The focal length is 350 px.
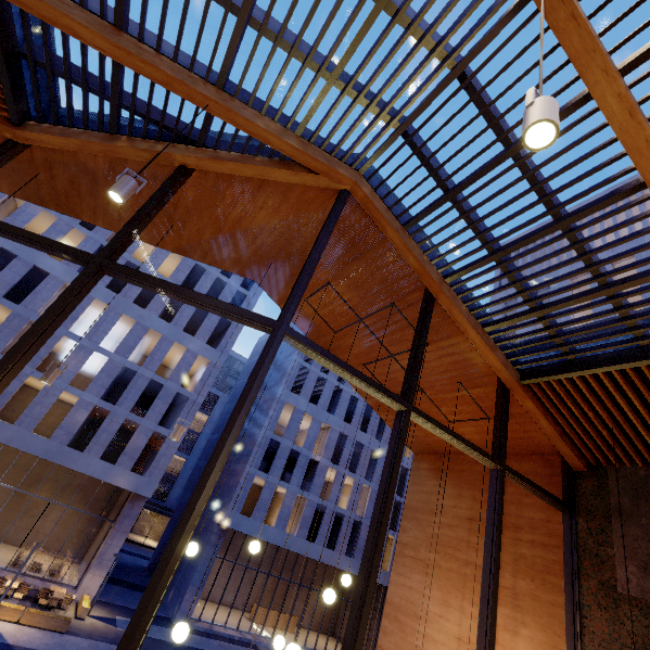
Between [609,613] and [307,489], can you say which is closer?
[609,613]

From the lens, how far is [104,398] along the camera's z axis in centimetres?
2755

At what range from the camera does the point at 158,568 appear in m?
2.65

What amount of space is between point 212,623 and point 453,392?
2778 centimetres

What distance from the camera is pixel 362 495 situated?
32045 millimetres

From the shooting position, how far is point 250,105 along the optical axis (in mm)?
4264

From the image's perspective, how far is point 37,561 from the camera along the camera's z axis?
75.1ft

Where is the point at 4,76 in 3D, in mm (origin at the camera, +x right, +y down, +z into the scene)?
(-3698, -2869, 4039)

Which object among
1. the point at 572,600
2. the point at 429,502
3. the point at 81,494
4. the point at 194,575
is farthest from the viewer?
the point at 81,494

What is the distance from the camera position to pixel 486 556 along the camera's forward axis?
464 cm

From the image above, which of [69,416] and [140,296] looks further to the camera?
[140,296]

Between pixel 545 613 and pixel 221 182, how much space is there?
28.1 ft

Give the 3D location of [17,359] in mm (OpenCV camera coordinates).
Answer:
(-2969, 337, 3349)

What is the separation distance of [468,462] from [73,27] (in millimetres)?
9586

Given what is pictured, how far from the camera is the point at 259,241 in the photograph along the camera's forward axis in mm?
6951

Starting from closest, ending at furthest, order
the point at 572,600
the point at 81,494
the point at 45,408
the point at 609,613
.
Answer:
the point at 609,613, the point at 572,600, the point at 45,408, the point at 81,494

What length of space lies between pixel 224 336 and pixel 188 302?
25.4 m

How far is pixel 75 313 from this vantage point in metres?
23.4

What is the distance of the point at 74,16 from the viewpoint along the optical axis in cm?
339

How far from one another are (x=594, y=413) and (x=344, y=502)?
32384mm

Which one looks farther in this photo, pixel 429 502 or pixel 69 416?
pixel 69 416

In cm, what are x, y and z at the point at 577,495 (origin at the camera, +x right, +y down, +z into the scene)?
(436, 294, 596)

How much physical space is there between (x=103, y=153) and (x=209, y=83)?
192cm
